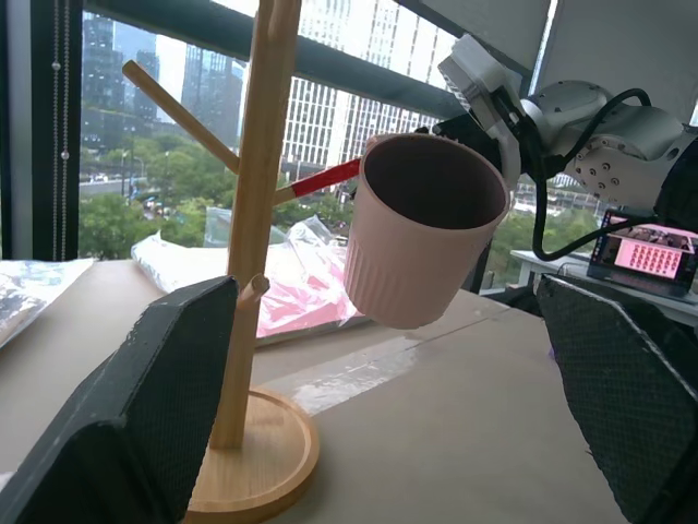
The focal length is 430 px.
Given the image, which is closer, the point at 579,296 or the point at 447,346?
the point at 579,296

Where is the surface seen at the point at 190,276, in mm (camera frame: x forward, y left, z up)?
(527, 196, -16)

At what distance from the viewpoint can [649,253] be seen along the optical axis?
1.320 m

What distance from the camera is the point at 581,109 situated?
31.3 cm

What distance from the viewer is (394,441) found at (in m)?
0.329

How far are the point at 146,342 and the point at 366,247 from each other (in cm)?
18.7

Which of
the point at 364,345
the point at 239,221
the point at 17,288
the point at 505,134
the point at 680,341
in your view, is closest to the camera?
the point at 680,341

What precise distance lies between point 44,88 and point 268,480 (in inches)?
28.85

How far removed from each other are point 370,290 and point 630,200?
0.211 m

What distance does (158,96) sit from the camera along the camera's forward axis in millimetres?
213

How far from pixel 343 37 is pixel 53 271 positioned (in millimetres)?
836

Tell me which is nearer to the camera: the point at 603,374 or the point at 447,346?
the point at 603,374

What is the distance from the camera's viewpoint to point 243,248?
24.2cm

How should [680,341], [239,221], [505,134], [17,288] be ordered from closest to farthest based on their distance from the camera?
[680,341] < [239,221] < [505,134] < [17,288]

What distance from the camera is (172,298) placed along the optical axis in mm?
79

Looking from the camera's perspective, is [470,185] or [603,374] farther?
[470,185]

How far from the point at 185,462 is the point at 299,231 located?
66.6 centimetres

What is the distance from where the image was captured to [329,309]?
543mm

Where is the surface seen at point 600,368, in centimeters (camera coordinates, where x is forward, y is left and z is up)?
(7.6, -4.5, -1.9)

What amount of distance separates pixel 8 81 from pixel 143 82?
0.683 meters

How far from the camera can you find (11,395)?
297 millimetres

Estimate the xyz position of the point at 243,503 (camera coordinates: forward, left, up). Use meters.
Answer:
(0.234, 0.059, -0.133)

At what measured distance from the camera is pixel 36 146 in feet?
2.263
